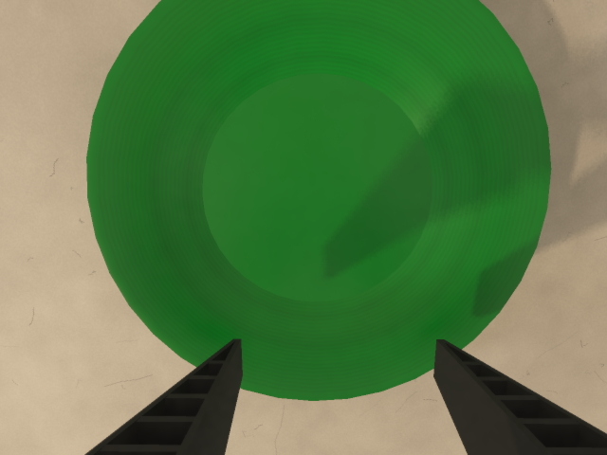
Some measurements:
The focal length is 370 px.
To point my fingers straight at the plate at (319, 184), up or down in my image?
up

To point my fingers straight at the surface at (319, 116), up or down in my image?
up

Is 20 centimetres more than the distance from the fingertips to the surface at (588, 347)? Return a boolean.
True

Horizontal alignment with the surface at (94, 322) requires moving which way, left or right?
left

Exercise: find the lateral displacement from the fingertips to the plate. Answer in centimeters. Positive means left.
0.6

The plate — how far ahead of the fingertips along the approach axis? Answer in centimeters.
3.0

